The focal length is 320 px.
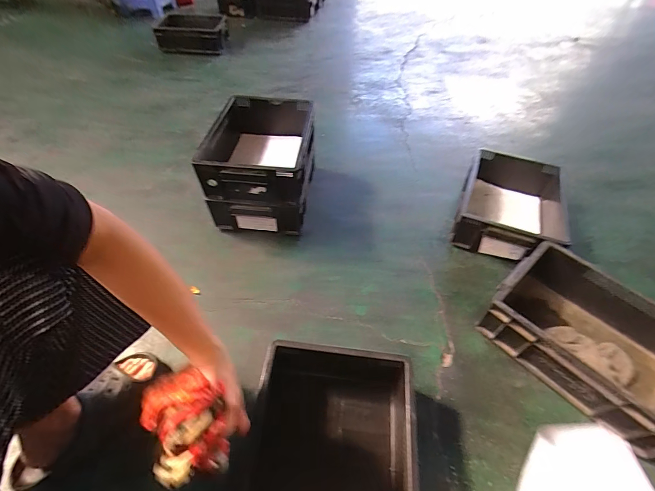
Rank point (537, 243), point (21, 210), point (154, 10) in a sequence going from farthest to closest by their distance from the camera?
point (154, 10) → point (537, 243) → point (21, 210)

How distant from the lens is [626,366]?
0.641 metres

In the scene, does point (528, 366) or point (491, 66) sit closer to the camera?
point (528, 366)

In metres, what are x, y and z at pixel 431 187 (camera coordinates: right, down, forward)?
(0.340, -0.190, 1.030)

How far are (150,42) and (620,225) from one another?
2.339 m

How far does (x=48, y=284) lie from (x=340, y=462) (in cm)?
51.1

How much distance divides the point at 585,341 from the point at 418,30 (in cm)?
191.9

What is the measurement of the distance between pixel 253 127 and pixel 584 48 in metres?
2.025

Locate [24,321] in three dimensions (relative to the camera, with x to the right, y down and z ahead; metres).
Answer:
(-0.333, 0.084, 0.347)

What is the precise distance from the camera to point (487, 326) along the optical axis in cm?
67.6

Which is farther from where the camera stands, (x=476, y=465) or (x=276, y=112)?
(x=276, y=112)

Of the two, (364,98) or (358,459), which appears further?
(364,98)

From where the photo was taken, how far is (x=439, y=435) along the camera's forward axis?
553mm

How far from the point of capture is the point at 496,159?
0.949 meters

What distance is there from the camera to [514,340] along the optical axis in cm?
65.8

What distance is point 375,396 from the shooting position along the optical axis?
59.9cm

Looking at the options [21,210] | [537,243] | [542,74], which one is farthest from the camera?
[542,74]

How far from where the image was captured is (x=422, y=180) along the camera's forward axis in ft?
3.418

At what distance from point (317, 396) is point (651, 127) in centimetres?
172.2

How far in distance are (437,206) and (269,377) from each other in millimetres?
696

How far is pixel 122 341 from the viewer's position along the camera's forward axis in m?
0.492

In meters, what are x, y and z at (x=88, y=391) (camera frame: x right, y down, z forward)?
(-0.400, 0.244, 0.529)

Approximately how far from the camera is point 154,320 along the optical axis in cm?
39.0
